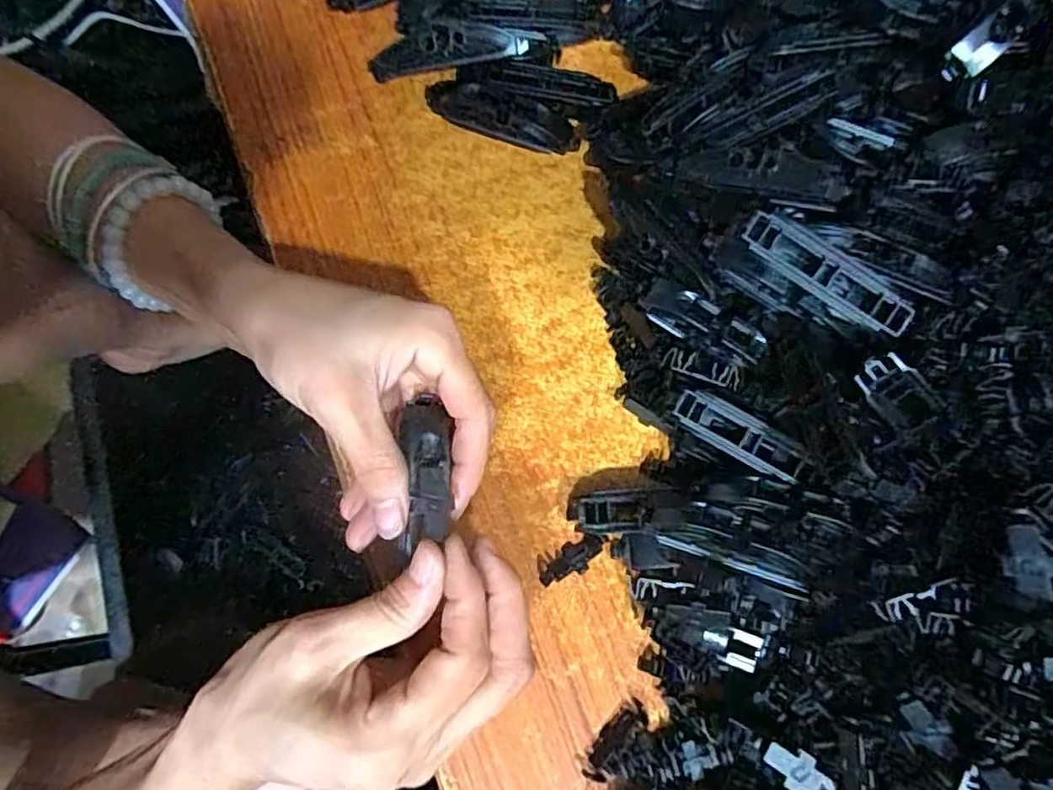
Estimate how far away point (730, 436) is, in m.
0.280
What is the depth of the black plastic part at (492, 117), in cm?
34.3
